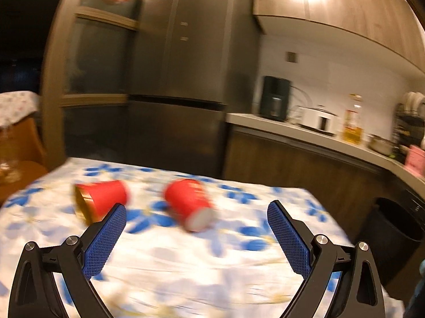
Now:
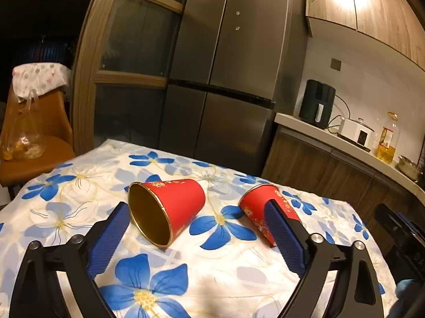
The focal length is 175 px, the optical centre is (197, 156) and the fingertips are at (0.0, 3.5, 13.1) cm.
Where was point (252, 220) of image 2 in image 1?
[173, 210]
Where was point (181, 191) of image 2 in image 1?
[107, 189]
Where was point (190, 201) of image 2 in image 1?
[112, 195]
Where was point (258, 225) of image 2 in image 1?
[176, 214]
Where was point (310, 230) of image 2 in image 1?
[242, 217]
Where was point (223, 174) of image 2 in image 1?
[162, 176]
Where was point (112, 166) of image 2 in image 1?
[70, 178]
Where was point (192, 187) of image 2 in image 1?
[117, 185]
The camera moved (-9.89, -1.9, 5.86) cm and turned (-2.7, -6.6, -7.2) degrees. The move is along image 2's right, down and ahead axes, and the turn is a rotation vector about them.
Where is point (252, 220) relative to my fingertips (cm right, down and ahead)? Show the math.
In image 1: (173, 210)
Lens distortion: too large to triangulate
Depth by eye ≈ 23.4 cm
Right of the camera ≈ 8.1 cm
Down from the camera ≈ 9.3 cm
From the fingertips = (right, down, depth) − fingertips = (8.1, 9.3, 23.4) − (0.0, 3.5, 13.1) = (8.1, 5.8, 10.3) cm
Between the fingers? no
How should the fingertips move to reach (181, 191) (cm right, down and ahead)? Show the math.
In image 1: (107, 189)
Lens distortion: too large to triangulate
Depth by eye ≈ 19.9 cm
Right of the camera = (x − centre x) × depth ÷ focal length = (181 − 197) × 19.9 ÷ 175 = -1.8 cm
Down from the camera = (y − centre y) × depth ÷ focal length = (191 − 156) × 19.9 ÷ 175 = 4.0 cm
From the fingertips = (right, down, depth) − fingertips = (-1.8, 4.0, 19.9) − (0.0, 3.5, 13.1) = (-1.8, 0.5, 6.8) cm
Between the fingers? no
